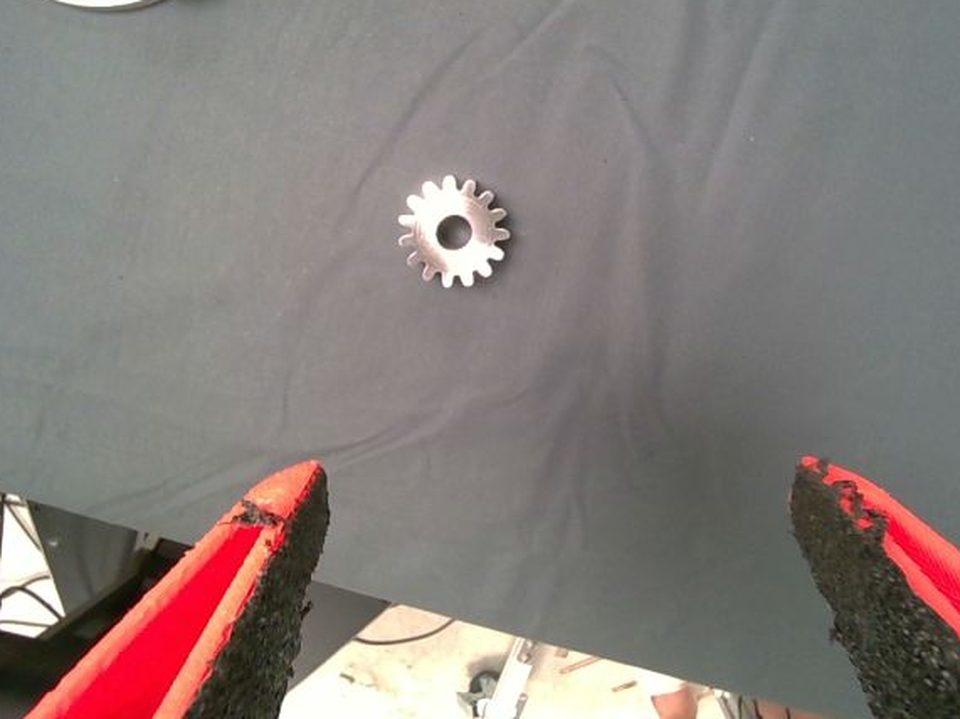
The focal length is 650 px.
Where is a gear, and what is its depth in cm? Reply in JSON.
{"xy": [444, 205], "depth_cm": 29.6}
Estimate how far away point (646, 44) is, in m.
0.316
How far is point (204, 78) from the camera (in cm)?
30.7
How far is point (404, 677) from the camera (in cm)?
146.1
